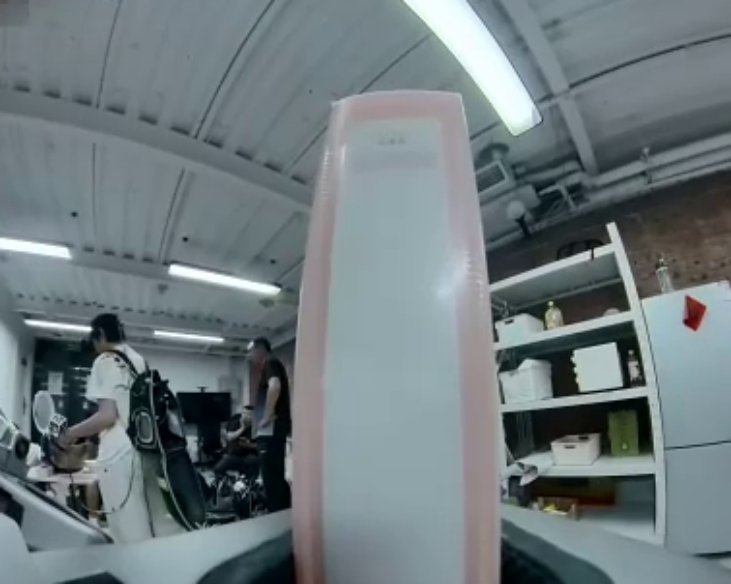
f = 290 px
How far is point (614, 304) from me, looking through this camera in cm? Tell me briefly.
Answer:
Estimated at 176 cm.
How far is point (557, 107) from me, looking through this camera in cm? Tell me briefly.
Answer:
Estimated at 166 cm.
How far is point (610, 323) from me, looking through this camera in cm? Tell me briefly.
Answer:
Estimated at 130 cm.
